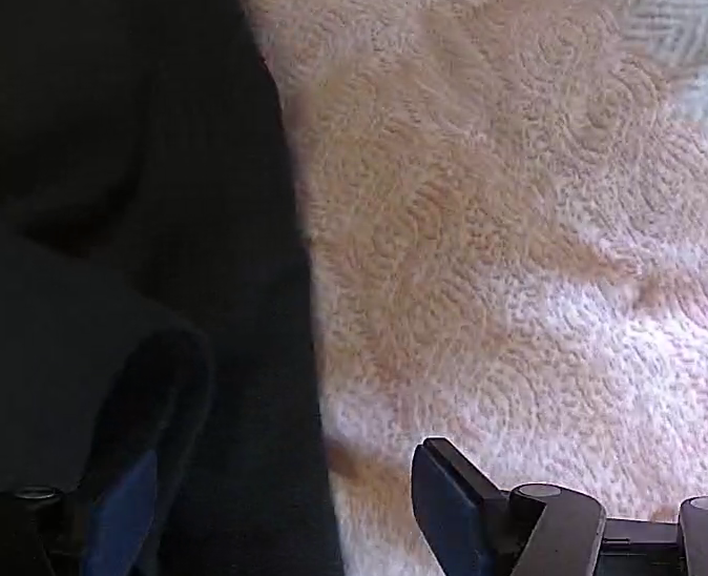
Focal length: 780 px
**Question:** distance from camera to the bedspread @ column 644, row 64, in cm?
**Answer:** 21.6

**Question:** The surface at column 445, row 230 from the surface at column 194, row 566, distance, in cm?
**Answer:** 11.4

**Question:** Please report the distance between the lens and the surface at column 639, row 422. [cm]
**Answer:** 18.0

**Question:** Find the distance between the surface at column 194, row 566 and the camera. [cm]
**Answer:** 18.8

